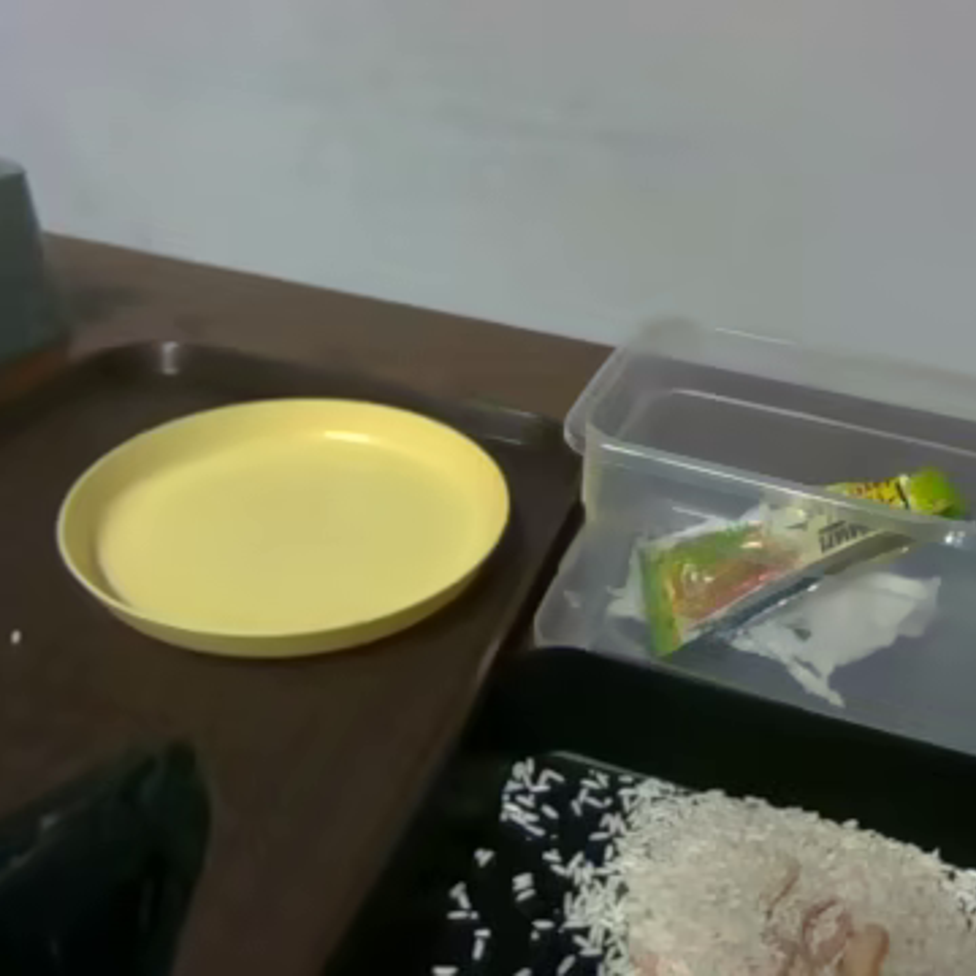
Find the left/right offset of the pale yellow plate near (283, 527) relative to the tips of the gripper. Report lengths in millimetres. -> 154 millimetres to the left
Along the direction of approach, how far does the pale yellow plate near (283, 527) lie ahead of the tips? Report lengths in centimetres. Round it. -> 28 centimetres
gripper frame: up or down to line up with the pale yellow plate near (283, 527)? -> down
